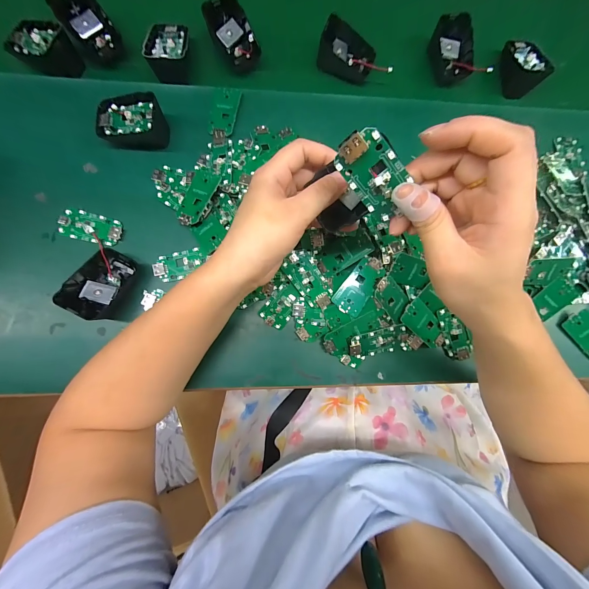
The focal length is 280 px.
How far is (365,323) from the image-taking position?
29.2 centimetres

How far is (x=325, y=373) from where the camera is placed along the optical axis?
0.300 m

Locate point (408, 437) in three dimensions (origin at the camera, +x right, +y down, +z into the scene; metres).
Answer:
(0.127, 0.160, 0.312)

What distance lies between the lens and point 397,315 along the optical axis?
0.297m

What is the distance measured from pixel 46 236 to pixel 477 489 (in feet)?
1.506

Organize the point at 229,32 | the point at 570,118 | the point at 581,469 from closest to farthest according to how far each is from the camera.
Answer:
1. the point at 581,469
2. the point at 229,32
3. the point at 570,118

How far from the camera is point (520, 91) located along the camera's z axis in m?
0.367

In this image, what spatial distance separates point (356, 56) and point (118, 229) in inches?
13.90

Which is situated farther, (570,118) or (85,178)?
(570,118)

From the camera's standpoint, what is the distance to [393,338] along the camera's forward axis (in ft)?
0.996

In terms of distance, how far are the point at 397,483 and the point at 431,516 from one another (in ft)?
0.090

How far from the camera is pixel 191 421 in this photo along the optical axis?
599mm

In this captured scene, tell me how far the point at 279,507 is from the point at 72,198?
358 millimetres

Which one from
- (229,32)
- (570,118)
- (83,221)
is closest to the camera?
(83,221)

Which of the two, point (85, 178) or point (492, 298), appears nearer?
point (492, 298)

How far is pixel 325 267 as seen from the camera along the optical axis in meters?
0.299

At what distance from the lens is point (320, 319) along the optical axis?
0.301 m

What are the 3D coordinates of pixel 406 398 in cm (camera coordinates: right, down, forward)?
(14.1, 13.2, 35.2)

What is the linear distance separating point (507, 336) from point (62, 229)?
16.35 inches

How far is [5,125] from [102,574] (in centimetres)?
44.9

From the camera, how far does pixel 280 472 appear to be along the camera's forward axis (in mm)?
210

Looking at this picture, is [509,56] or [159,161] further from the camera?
[509,56]

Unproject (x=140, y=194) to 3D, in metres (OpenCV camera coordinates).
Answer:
(-0.174, -0.113, 0.315)
